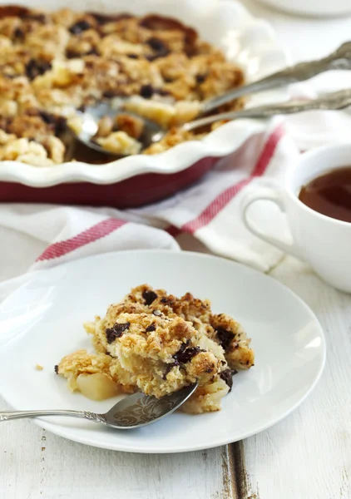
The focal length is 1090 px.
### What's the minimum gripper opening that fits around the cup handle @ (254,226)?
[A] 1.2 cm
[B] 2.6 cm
[B] 2.6 cm

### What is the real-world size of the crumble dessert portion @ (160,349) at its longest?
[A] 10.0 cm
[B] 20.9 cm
[A] 10.0 cm

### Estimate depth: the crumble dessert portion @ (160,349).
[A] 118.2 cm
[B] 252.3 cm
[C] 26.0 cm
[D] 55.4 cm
[D] 55.4 cm

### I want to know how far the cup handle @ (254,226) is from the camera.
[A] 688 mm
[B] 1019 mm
[A] 688 mm

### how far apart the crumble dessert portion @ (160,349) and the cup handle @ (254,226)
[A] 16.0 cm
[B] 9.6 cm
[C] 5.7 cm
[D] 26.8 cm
[A] 16.0 cm

